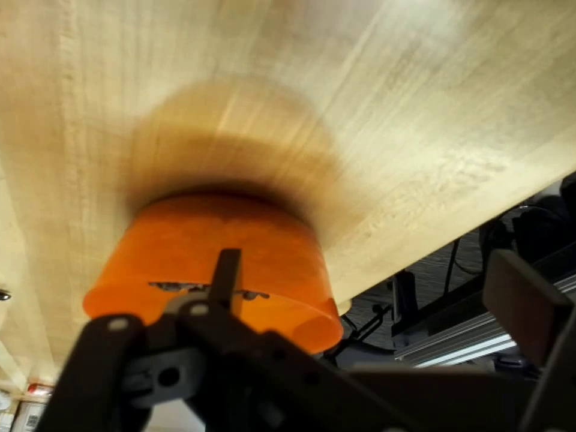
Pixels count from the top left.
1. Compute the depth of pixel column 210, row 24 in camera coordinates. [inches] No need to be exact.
The camera is 5in from pixel column 210, row 24.
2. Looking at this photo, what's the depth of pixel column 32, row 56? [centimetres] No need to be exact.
About 14cm.
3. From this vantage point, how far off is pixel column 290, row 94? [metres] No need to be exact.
It's 0.14m away.
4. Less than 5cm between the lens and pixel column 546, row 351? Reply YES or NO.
NO.
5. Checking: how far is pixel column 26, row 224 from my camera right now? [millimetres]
237mm from the camera.
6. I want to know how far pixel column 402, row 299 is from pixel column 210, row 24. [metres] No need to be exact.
Close to 0.49m.
